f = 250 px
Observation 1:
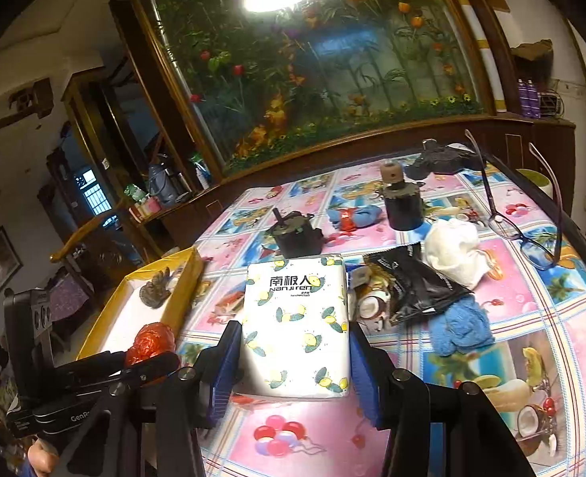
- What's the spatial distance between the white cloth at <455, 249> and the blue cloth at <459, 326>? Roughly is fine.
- 0.09 meters
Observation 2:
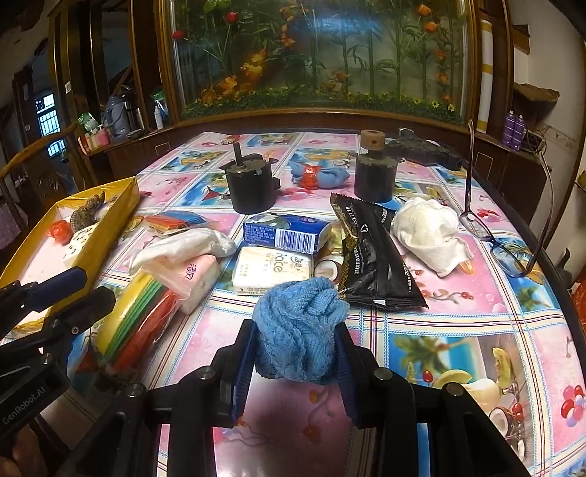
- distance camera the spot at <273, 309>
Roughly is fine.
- 0.11 meters
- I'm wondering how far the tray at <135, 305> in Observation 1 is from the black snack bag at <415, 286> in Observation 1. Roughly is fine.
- 0.53 meters
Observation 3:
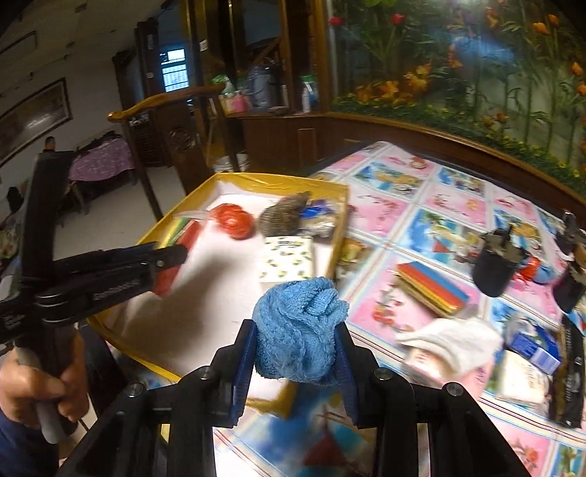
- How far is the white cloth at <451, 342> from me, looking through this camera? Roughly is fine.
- 0.15 meters
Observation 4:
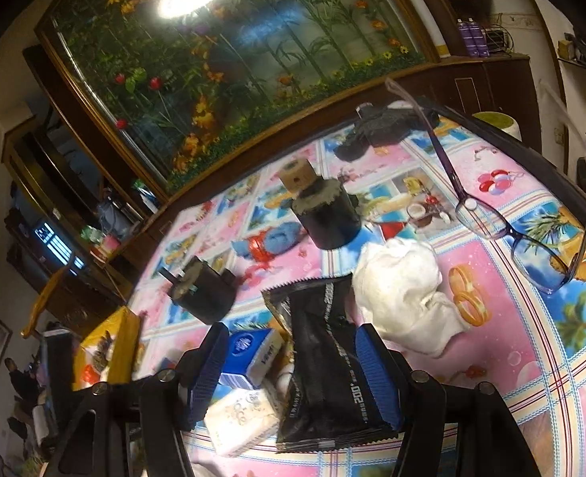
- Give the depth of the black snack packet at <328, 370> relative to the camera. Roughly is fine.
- 0.13 meters
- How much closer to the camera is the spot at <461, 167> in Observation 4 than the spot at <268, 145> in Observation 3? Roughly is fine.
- 1.40 meters
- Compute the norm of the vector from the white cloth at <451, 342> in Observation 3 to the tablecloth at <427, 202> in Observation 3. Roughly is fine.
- 0.32 meters
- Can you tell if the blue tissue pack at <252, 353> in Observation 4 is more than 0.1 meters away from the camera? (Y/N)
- Y
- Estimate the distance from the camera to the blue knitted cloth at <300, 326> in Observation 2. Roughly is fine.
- 0.10 meters
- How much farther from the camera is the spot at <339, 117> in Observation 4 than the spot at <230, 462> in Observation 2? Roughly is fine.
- 1.01 meters
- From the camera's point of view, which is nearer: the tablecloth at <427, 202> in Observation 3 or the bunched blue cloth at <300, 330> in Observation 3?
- The bunched blue cloth
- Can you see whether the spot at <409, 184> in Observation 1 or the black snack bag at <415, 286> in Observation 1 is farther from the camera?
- The spot at <409, 184> in Observation 1
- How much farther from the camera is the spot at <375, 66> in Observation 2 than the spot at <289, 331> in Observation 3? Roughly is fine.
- 0.97 meters
